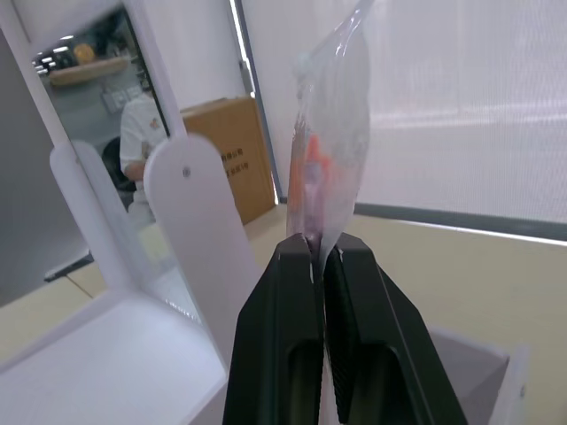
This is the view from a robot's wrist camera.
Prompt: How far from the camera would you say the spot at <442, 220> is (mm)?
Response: Approx. 633 mm

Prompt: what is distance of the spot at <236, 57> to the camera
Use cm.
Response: Approx. 83.4 cm

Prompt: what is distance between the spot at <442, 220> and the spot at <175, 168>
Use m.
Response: Approx. 0.594 m

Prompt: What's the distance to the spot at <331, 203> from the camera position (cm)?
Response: Approx. 8.5 cm

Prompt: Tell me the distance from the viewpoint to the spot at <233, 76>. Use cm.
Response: Approx. 85.7 cm

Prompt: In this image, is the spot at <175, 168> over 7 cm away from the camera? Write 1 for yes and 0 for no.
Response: 1

